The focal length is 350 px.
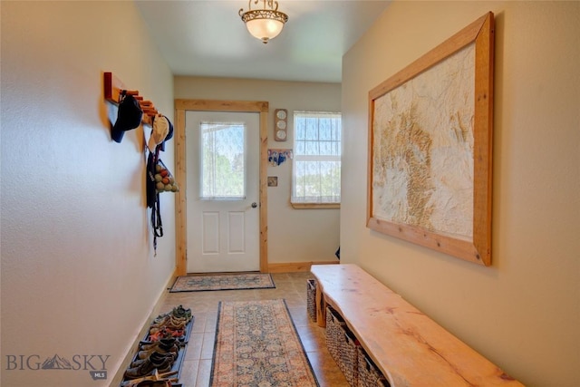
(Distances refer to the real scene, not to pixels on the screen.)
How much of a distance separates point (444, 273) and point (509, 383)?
60 centimetres

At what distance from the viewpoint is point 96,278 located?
1697 mm

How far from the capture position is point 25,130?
3.64ft

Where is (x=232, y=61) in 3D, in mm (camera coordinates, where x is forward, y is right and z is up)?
(3711, -613, 1409)

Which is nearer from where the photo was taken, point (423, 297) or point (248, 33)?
point (423, 297)

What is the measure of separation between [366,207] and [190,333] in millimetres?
1708

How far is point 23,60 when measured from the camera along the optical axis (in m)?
1.09

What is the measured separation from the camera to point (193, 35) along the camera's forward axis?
3.04 metres

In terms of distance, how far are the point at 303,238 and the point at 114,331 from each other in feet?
9.53

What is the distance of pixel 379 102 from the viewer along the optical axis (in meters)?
2.58

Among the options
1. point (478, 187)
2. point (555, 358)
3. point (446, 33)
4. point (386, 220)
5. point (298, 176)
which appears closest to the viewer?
point (555, 358)

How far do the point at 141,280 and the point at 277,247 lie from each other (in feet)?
7.16

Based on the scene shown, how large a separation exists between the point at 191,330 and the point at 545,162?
2570mm

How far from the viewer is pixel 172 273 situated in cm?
407

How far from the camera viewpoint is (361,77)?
3.00m

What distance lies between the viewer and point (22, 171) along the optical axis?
3.59ft

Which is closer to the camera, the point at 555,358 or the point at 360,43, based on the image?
the point at 555,358

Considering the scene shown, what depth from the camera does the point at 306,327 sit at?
2.82 metres

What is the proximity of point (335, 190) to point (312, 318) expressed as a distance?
203 centimetres

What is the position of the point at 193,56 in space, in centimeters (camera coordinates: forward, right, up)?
(358, -99, 140)

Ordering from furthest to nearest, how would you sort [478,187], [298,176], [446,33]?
[298,176]
[446,33]
[478,187]

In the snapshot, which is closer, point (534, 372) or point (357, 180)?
point (534, 372)

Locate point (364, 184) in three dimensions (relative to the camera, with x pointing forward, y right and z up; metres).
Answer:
(2.93, 0.63, 0.08)
